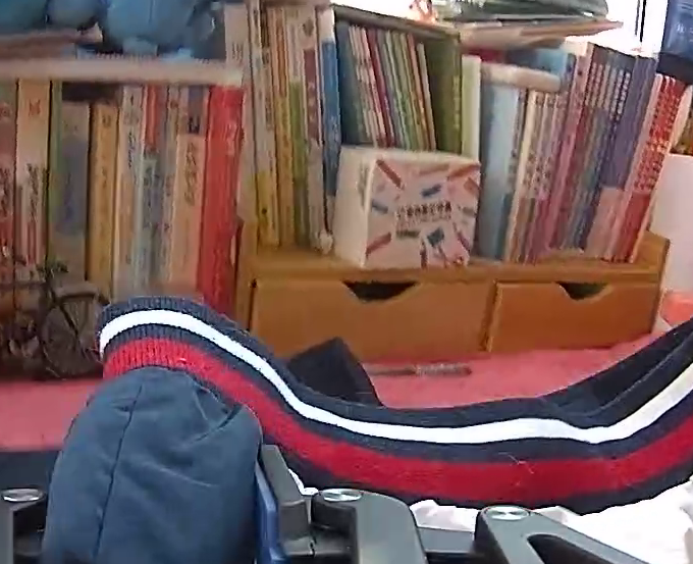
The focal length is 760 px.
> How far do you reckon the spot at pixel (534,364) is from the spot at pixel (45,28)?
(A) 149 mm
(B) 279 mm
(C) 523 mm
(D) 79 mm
(C)
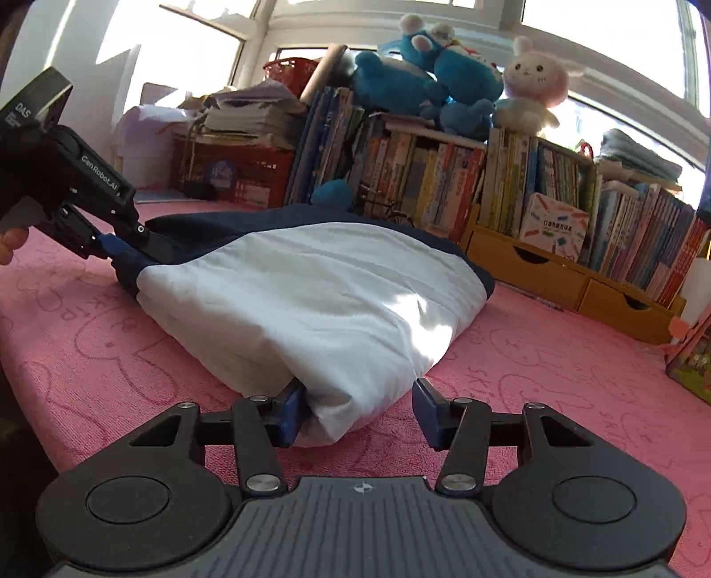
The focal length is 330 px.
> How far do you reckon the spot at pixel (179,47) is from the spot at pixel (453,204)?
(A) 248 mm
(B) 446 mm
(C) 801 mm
(C)
